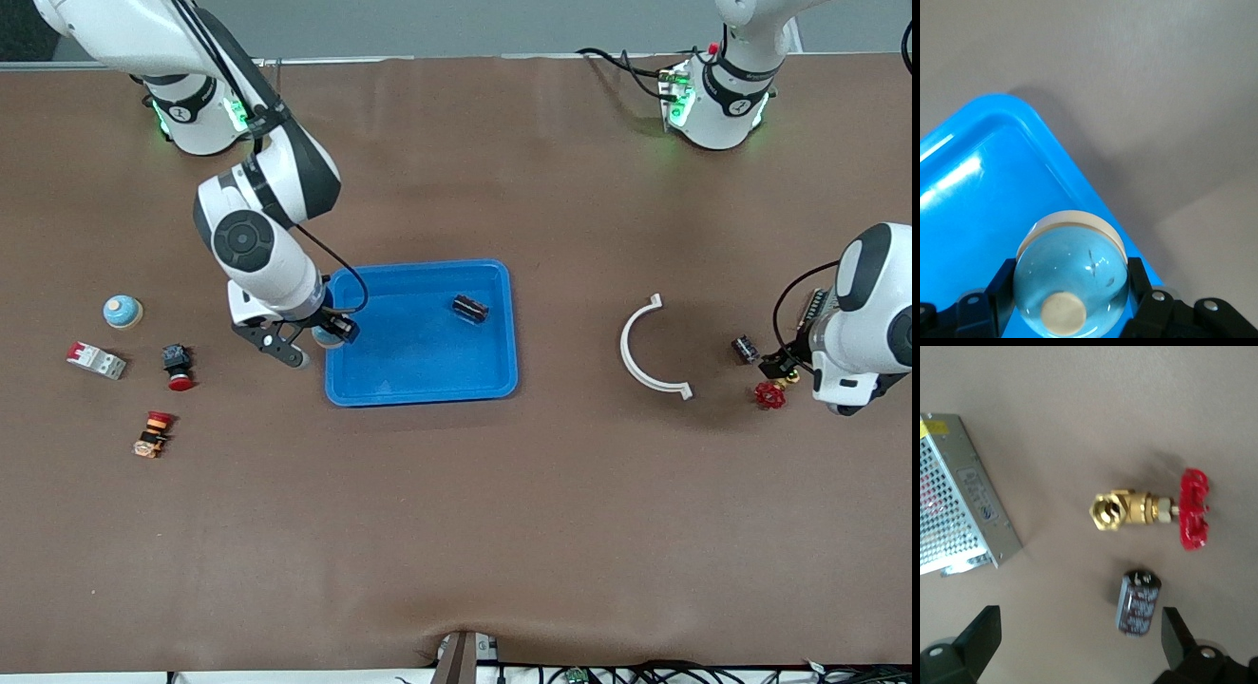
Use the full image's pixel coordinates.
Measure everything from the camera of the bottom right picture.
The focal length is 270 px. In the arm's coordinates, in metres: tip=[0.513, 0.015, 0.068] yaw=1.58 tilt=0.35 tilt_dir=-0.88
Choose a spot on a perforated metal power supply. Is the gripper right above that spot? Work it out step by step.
Perforated metal power supply: pixel (940, 494)
Going straight down, the gripper lands at: (1110, 563)
Gap right in the image ≈ -0.130 m
Gap up in the image ≈ 0.064 m
Image right, in the arm's axes = (cos(yaw), sin(yaw)) = (cos(1.58), sin(1.58)) = (-0.009, 1.000)
Image up, in the arm's axes = (-sin(yaw), cos(yaw)) = (-1.000, -0.009)
Move = gap right × image right + gap up × image up = -0.130 × (-0.009, 1.000) + 0.064 × (-1.000, -0.009) = (-0.063, -0.131) m
Goal = tip + move = (0.513, 0.015) + (-0.063, -0.131) = (0.450, -0.116) m
Distance to move = √((-0.063)² + (-0.131)²) = 0.145 m
Lined up (within 0.02 m)? 0.145 ≥ 0.02, so no
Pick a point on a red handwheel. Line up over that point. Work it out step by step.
Red handwheel: pixel (1194, 509)
Going straight down, the gripper lands at: (1110, 563)
Gap right in the image ≈ 0.061 m
Gap up in the image ≈ 0.064 m
Image right, in the arm's axes = (cos(yaw), sin(yaw)) = (cos(1.58), sin(1.58)) = (-0.009, 1.000)
Image up, in the arm's axes = (-sin(yaw), cos(yaw)) = (-1.000, -0.009)
Move = gap right × image right + gap up × image up = 0.061 × (-0.009, 1.000) + 0.064 × (-1.000, -0.009) = (-0.065, 0.060) m
Goal = tip + move = (0.513, 0.015) + (-0.065, 0.060) = (0.448, 0.075) m
Distance to move = √((-0.065)² + 0.060²) = 0.088 m
Already lined up (within 0.02 m)? 0.088 ≥ 0.02, so no
